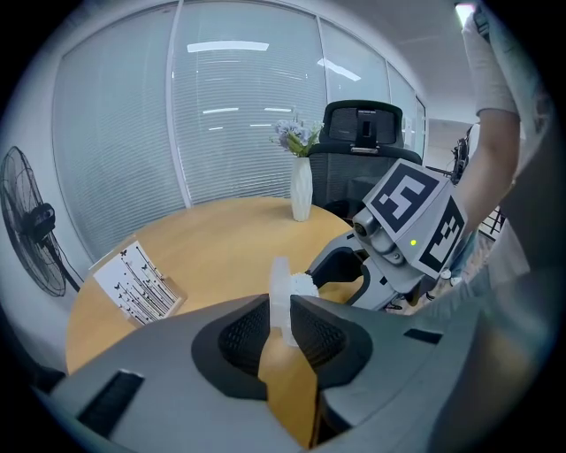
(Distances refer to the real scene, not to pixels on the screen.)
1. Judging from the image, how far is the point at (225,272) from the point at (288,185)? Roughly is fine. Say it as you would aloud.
eighty-three centimetres
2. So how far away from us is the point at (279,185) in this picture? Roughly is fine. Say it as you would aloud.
ninety-five centimetres
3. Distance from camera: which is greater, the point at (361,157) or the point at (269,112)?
the point at (269,112)
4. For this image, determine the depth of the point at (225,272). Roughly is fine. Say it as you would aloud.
twenty-seven centimetres
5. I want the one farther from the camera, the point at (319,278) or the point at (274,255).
the point at (274,255)
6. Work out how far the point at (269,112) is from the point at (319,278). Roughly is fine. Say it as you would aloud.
ninety-eight centimetres
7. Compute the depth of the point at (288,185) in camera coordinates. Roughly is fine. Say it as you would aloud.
ninety-eight centimetres
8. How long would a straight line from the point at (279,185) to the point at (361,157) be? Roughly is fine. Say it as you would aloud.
sixty-one centimetres
